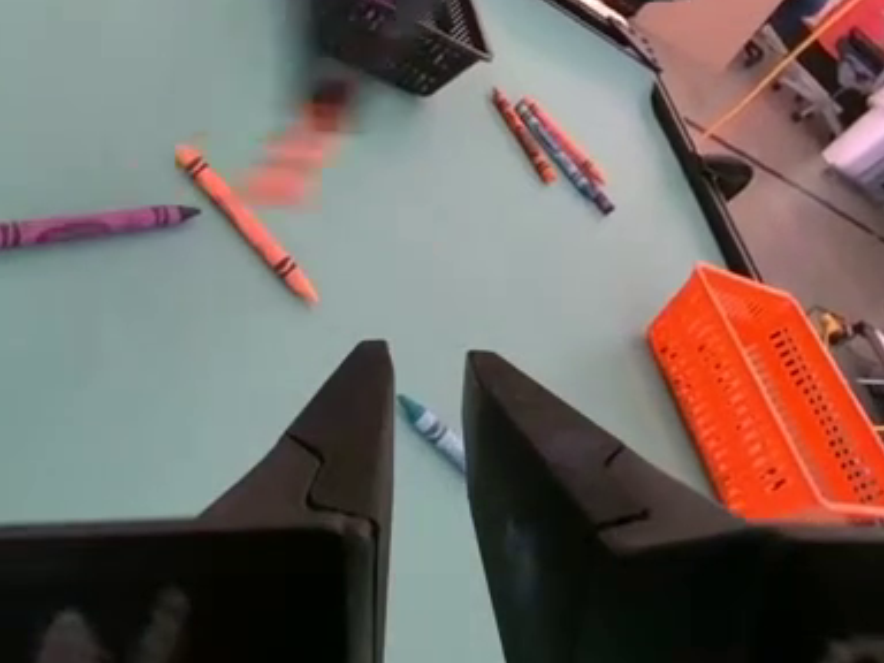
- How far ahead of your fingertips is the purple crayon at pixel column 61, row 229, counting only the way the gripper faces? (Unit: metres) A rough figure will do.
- Something like 0.16 metres.
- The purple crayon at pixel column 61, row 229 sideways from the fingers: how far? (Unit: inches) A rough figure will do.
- My estimate is 5 inches to the left.
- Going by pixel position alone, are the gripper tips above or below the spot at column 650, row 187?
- The gripper tips appear below the spot at column 650, row 187 in the shot.
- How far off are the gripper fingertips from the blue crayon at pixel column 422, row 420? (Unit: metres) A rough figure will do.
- 0.21 metres in a straight line.
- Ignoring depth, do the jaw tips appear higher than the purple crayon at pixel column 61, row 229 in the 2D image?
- No.
